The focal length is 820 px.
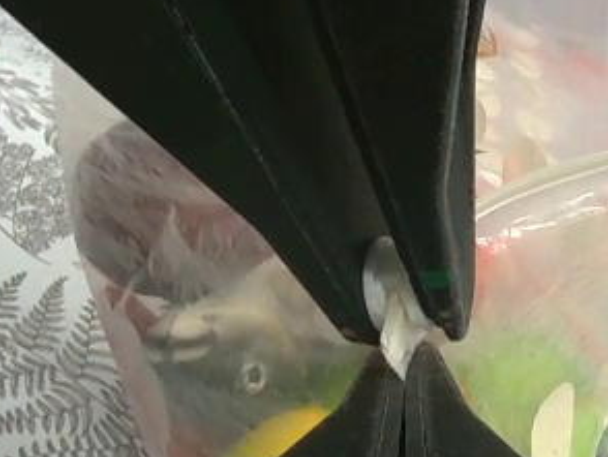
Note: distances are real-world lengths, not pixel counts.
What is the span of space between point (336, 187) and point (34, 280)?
30.2cm

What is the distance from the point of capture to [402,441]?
0.098 meters

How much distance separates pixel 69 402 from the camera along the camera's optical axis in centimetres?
35.5

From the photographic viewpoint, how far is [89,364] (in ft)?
1.212

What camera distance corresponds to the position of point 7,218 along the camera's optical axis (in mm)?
416

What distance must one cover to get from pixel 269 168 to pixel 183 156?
0.012m

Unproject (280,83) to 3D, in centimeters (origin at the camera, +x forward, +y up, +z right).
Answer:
(11.2, 1.9, -0.3)

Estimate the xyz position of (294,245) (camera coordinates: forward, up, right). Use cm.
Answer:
(11.9, -0.2, -0.1)

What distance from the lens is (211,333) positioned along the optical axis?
0.227m

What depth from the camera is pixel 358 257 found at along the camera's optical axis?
12.6 cm

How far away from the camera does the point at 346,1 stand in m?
0.091

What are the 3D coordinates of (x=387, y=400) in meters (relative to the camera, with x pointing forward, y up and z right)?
(0.111, -0.024, 0.012)

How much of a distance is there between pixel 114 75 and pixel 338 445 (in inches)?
2.09

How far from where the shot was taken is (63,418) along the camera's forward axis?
34.9 cm

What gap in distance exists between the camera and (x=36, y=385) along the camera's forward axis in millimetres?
357

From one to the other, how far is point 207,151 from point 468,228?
0.131ft
